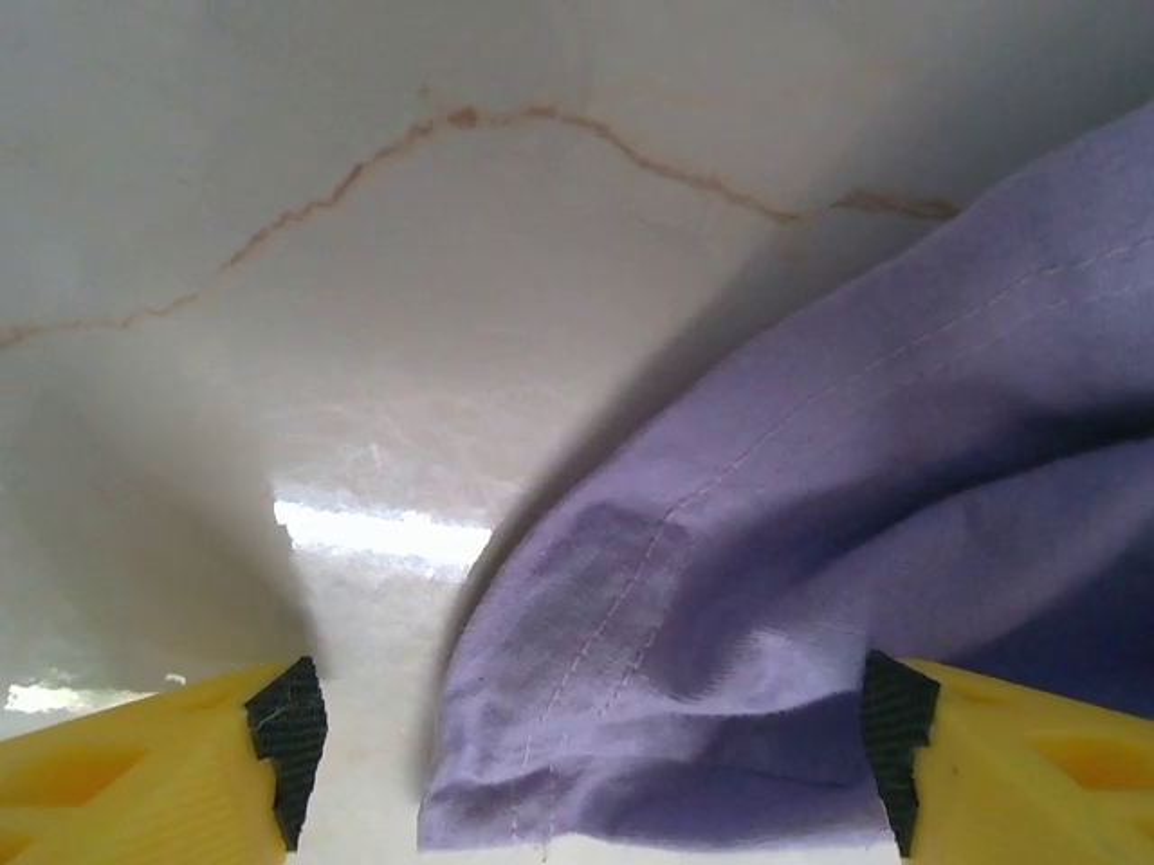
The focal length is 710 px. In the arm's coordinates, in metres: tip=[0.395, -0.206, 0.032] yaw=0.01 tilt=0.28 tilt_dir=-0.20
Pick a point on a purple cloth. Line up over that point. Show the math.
Purple cloth: pixel (911, 476)
Where the gripper would land: (577, 660)
Gap right in the image ≈ 0.046 m
Gap up in the image ≈ 0.024 m
Image right, in the arm's axes = (cos(yaw), sin(yaw)) = (cos(0.01), sin(0.01)) = (1.000, 0.010)
Image up, in the arm's axes = (-sin(yaw), cos(yaw)) = (-0.010, 1.000)
Move = gap right · image right + gap up · image up = 0.046 · (1.000, 0.010) + 0.024 · (-0.010, 1.000) = (0.046, 0.024) m
Target = tip + move = (0.395, -0.206) + (0.046, 0.024) = (0.441, -0.182) m
Distance to move = √(0.046² + 0.024²) = 0.052 m
Already lined up (within 0.02 m)? 0.052 ≥ 0.02, so no
